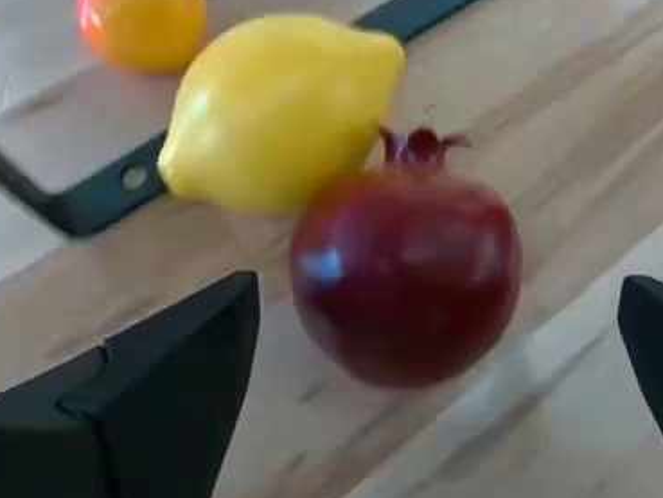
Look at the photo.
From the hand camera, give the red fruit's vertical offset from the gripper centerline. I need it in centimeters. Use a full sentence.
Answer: In the tool frame, the up-or-down offset from the tool line to the red fruit is 0.7 cm up.
